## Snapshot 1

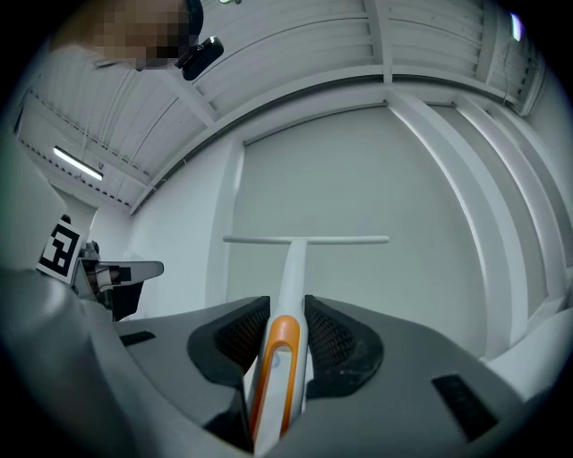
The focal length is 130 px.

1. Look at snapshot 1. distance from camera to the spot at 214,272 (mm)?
Approximately 729 mm.
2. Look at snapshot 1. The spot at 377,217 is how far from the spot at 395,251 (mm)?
That's roughly 186 mm.
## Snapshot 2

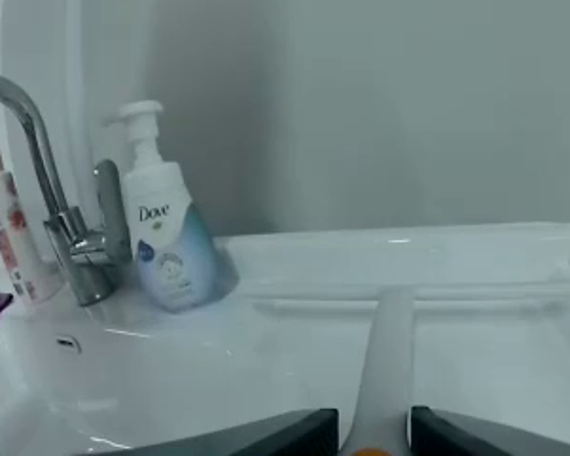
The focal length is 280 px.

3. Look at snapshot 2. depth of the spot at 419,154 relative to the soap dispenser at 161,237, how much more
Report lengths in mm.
It's 83 mm farther away.
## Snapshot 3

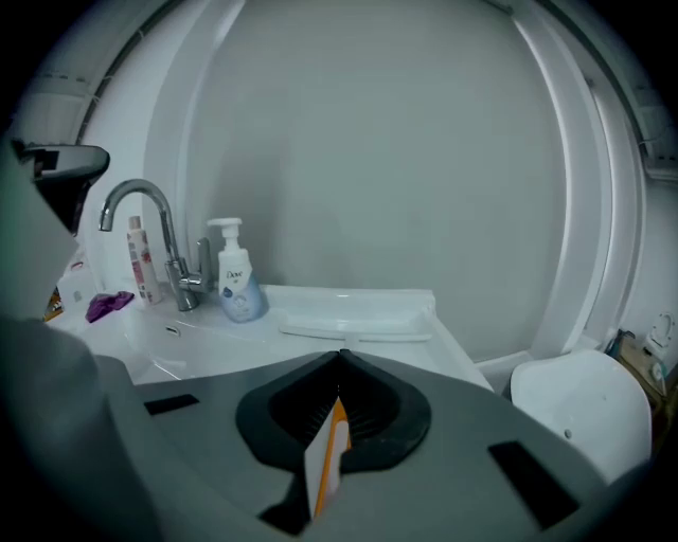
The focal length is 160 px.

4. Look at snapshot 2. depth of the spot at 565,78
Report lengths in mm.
That's 208 mm.
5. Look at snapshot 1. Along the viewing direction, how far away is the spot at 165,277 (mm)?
About 862 mm.
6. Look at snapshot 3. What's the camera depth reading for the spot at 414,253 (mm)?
Looks like 374 mm.
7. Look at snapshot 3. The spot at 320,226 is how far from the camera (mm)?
Around 375 mm.
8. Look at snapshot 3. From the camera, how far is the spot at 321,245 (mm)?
That's 387 mm.
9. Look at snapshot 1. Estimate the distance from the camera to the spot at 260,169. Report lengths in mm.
Estimated at 1044 mm.
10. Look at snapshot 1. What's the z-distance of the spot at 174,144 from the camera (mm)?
I'd estimate 1353 mm.
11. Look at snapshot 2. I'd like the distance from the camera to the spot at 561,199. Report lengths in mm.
Close to 239 mm.
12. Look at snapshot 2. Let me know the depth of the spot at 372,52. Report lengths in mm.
That's 298 mm.
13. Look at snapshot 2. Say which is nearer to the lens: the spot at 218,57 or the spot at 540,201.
The spot at 540,201 is closer.
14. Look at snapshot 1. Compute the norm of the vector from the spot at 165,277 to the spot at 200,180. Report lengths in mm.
About 919 mm.
